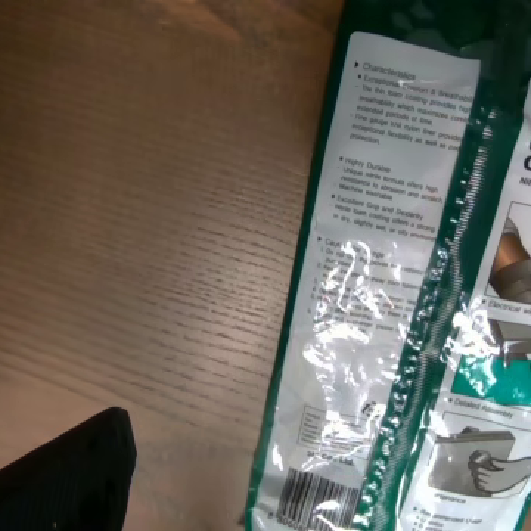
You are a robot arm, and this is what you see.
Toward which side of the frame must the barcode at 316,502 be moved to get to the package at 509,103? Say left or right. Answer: right
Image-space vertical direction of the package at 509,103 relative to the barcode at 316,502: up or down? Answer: up
